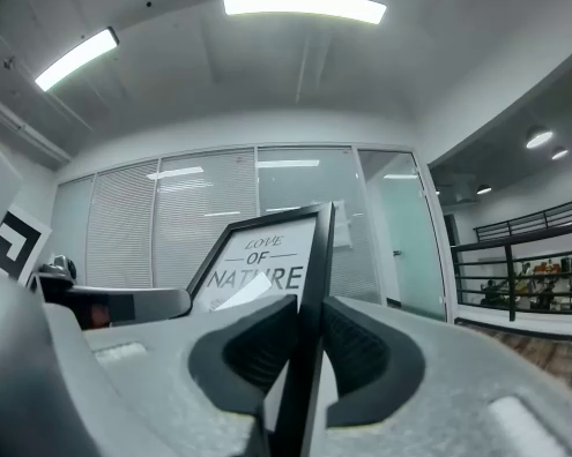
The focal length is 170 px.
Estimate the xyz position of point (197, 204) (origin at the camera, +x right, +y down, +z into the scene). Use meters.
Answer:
(-0.813, -0.203, 1.518)

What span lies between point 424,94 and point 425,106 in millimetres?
171

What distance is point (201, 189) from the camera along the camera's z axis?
5.049 feet

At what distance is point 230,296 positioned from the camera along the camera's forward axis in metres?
0.153

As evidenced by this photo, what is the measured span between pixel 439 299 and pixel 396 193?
1.506m

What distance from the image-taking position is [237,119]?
164.7 centimetres

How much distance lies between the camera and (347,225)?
5.057 ft

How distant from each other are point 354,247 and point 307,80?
1.974 m

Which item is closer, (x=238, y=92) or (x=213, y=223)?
(x=213, y=223)

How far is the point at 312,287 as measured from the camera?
0.406 feet

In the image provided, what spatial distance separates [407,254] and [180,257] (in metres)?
2.694

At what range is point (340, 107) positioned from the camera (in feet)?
5.624

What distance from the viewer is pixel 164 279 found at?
1415mm

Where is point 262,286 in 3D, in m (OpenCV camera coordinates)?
(-0.020, 0.049, 0.145)

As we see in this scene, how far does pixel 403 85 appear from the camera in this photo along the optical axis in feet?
5.376

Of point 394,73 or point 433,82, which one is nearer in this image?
point 433,82

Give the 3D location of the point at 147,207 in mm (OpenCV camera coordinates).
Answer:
(-1350, -178, 1486)

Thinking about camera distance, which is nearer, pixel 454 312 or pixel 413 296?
pixel 454 312

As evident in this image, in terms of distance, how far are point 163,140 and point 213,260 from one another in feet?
6.987

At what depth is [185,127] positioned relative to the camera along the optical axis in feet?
5.308

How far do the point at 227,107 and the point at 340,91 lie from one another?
139.3cm
